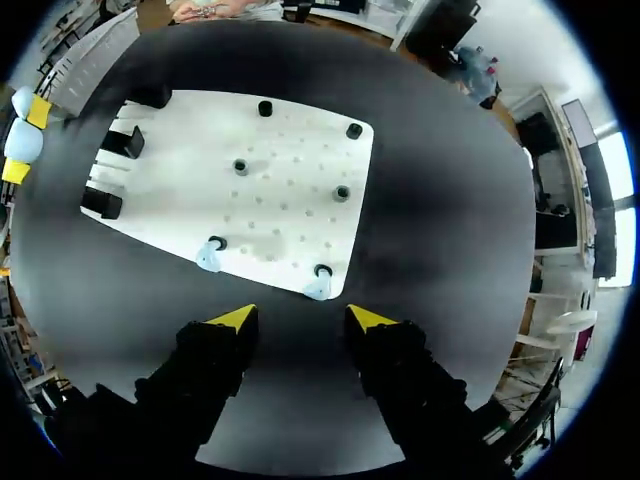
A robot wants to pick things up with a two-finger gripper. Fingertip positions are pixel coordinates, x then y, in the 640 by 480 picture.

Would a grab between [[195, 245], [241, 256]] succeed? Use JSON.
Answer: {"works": true}

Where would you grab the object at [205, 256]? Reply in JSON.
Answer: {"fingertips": [[195, 252], [239, 251]]}

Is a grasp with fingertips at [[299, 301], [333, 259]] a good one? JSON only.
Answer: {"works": true}

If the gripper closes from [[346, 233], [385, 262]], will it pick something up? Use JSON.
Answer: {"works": false, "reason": "misses"}

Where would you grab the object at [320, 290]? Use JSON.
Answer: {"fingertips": [[299, 268], [342, 297]]}

